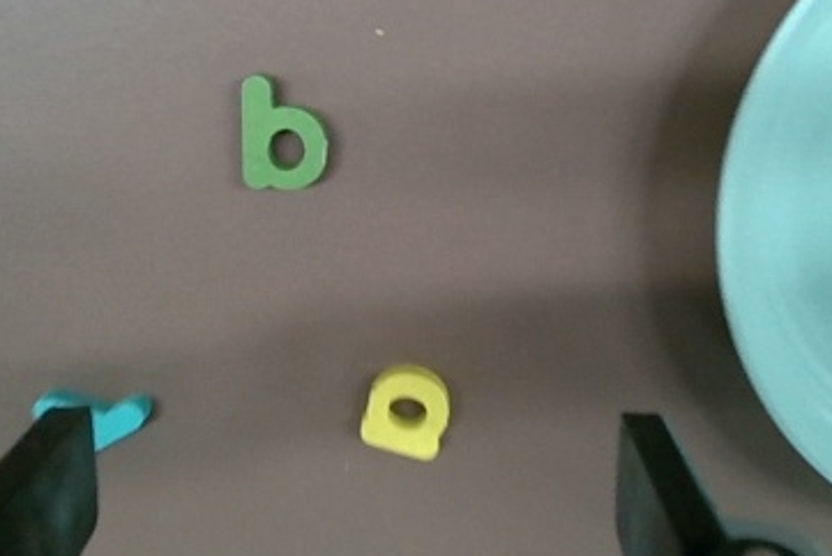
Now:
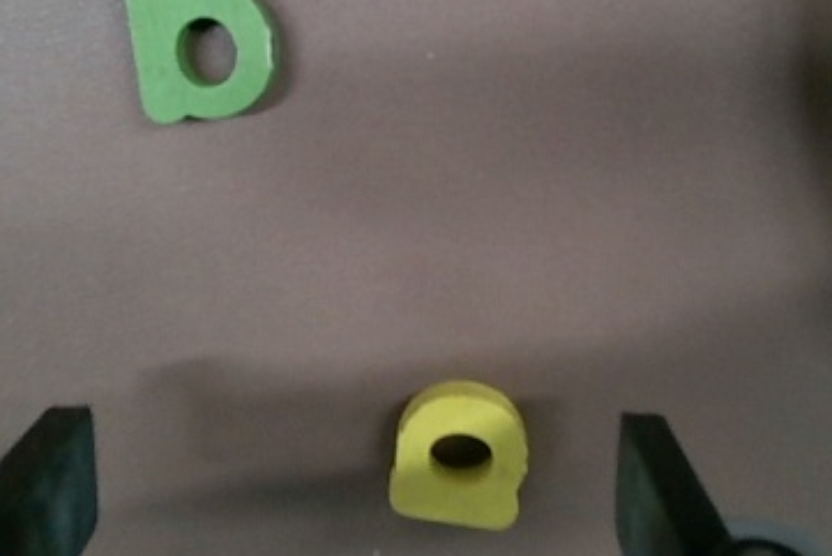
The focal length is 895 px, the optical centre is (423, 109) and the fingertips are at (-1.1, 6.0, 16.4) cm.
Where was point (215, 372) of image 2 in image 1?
[259, 341]
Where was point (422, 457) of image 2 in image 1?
[384, 410]
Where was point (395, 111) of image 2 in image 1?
[396, 196]
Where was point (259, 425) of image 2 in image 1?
[282, 377]
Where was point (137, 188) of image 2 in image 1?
[230, 224]
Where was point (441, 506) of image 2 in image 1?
[392, 441]
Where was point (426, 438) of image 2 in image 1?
[387, 398]
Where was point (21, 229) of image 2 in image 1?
[153, 240]
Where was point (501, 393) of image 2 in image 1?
[437, 375]
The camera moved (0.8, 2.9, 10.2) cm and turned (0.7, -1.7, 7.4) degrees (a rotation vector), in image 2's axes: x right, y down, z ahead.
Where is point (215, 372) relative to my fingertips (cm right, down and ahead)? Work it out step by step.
In image 1: (259, 341)
Lens distortion: small
Without the rotation = (259, 341) rotated by (-0.7, 1.7, -7.4) degrees = (318, 369)
Shift in x = 318 - 215 = 103 px
Pixels from centre = 318 - 423 = -105 px
Depth = (focal length · move right - pixels from centre · move ahead) / shift = (895 · 0.8 - (-105) · 10.2) / 103 = (716 - (-1071)) / 103 = 1787 / 103 = 17.3 cm
Right of the camera = (x - centre x) · depth / focal length = (215 - 423) · 17.3 / 895 = -4.0 cm
Down from the camera = (y - centre y) · depth / focal length = (372 - 109) · 17.3 / 895 = 5.1 cm
From the fingertips = (right, down, depth) - fingertips = (-4.0, 5.1, 17.3) - (-1.1, 6.0, 16.4) = (-2.9, -0.9, 0.9) cm
Would closing now pinch that exact spot? maybe
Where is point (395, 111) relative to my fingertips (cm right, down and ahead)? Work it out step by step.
In image 1: (396, 196)
Lens distortion: small
Without the rotation = (396, 196) rotated by (-0.7, 1.7, -7.4) degrees = (435, 208)
Shift in y = 208 - 111 = 97 px
Pixels from centre = 208 - 109 = 99 px
Depth = (focal length · move down - pixels from centre · move ahead) / shift = (895 · 2.9 - 99 · 10.2) / 97 = (2595.5 - 1009.8) / 97 = 1585.7 / 97 = 16.3 cm
Right of the camera = (x - centre x) · depth / focal length = (395 - 423) · 16.3 / 895 = -0.5 cm
Down from the camera = (y - centre y) · depth / focal length = (111 - 109) · 16.3 / 895 = 0.0 cm
From the fingertips = (right, down, depth) - fingertips = (-0.5, 0.0, 16.3) - (-1.1, 6.0, 16.4) = (0.6, -6.0, -0.1) cm
Would closing now pinch that exact spot? no
